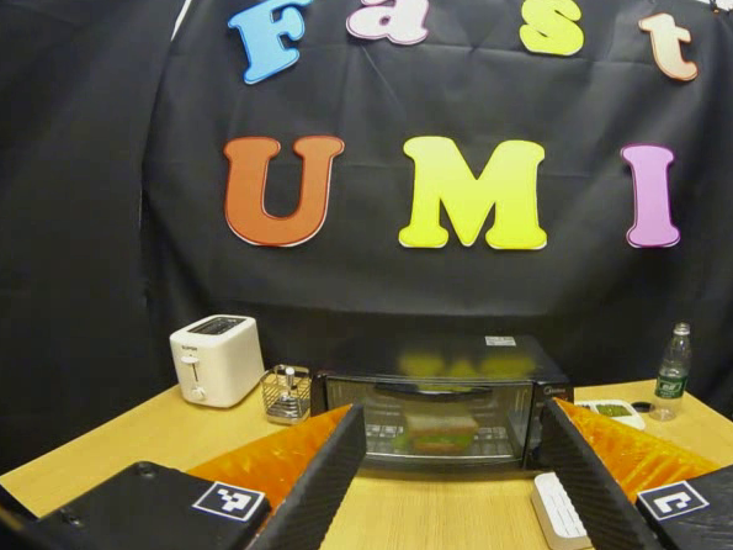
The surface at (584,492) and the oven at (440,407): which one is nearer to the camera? surface at (584,492)
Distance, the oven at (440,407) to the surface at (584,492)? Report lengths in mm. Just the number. 411
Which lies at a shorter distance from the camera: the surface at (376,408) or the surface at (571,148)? surface at (376,408)
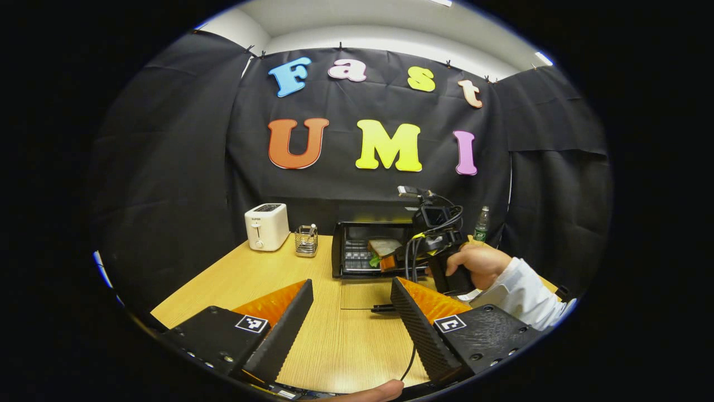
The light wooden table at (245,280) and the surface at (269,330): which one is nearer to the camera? surface at (269,330)
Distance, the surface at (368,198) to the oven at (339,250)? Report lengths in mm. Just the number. 445
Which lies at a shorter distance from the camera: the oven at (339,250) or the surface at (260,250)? oven at (339,250)
